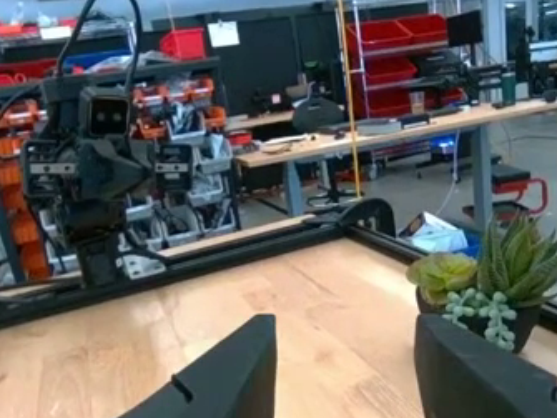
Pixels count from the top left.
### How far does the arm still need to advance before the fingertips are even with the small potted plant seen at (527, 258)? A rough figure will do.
Estimated 28 centimetres.

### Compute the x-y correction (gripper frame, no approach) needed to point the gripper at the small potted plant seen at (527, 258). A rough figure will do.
It's 17 centimetres to the right and 10 centimetres down.

